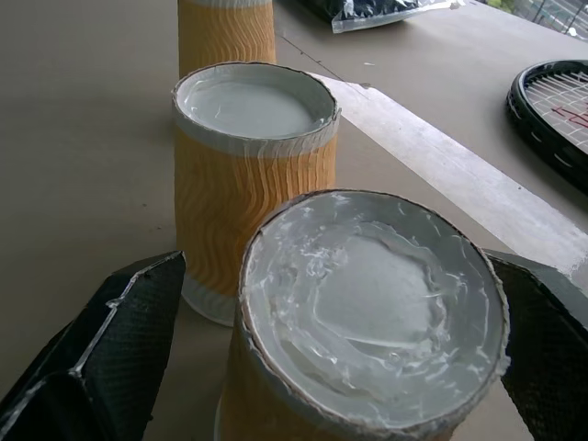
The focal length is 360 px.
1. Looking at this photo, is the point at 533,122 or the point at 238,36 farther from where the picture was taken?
the point at 533,122
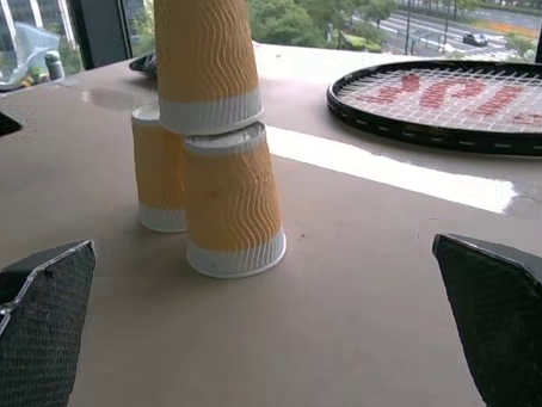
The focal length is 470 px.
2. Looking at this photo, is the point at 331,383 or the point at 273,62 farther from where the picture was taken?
the point at 273,62
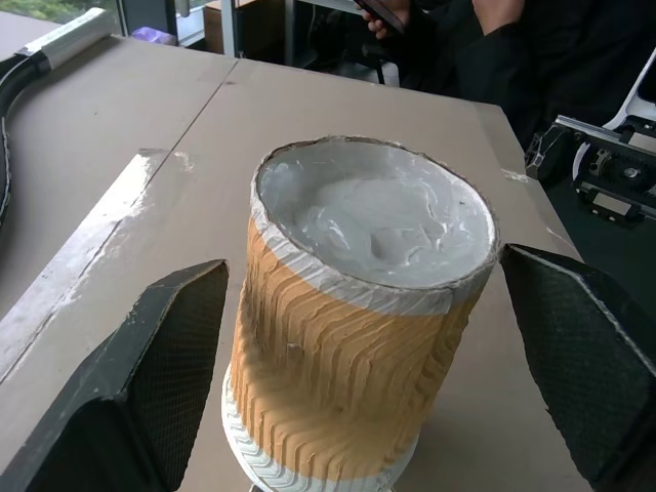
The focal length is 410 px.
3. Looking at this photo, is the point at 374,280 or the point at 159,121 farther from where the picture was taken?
the point at 159,121
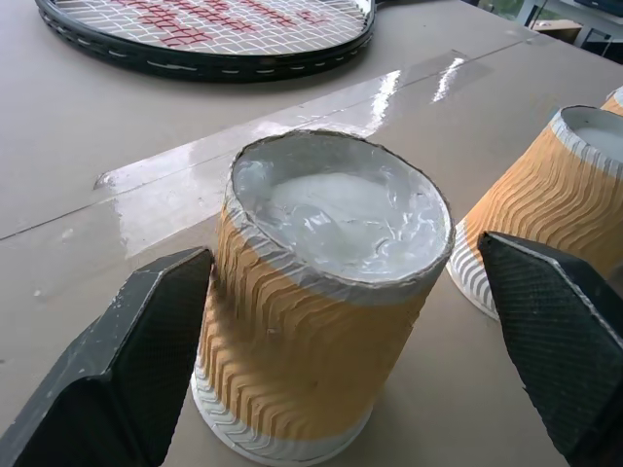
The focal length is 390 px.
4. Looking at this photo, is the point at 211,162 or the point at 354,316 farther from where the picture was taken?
the point at 211,162
